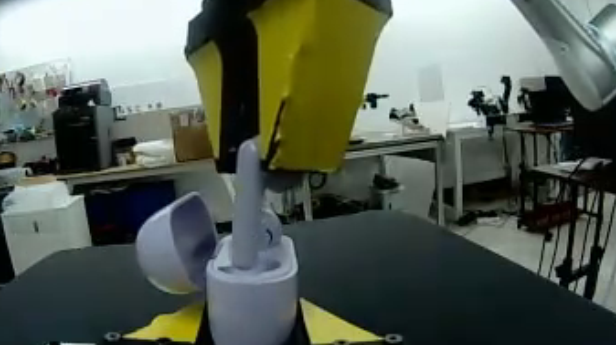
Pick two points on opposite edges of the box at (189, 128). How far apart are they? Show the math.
Physical span ≈ 31.9 cm
Opposite edges: (186, 111), (195, 160)
Span in pixels = √((195 - 186)² + (160 - 111)²) = 50 px
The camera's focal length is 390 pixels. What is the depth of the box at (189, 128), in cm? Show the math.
Depth = focal length × physical span / span in pixels = 390 × 31.9 / 50 = 248.8 cm
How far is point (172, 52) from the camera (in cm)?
303.8
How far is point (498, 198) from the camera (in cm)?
312.8
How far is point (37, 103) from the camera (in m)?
2.958
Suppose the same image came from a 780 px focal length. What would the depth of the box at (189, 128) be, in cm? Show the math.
Depth = focal length × physical span / span in pixels = 780 × 31.9 / 50 = 497.6 cm
